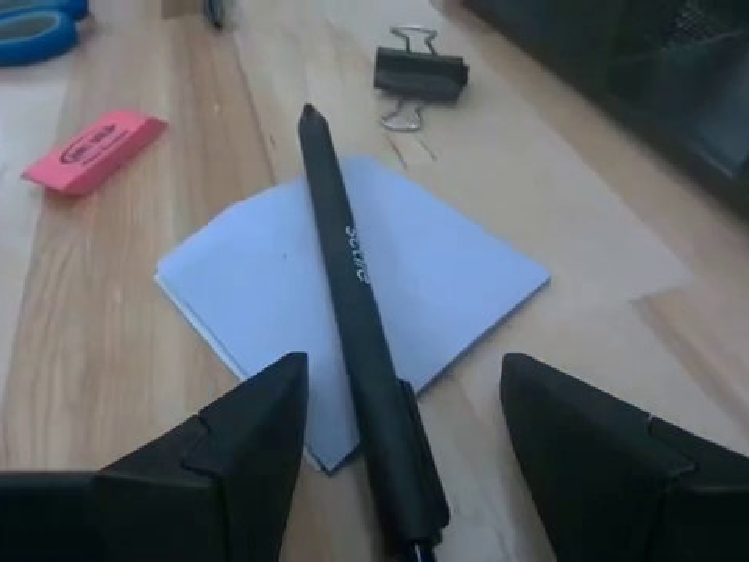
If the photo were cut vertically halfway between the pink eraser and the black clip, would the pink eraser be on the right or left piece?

Left

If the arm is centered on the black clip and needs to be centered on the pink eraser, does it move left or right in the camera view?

Left

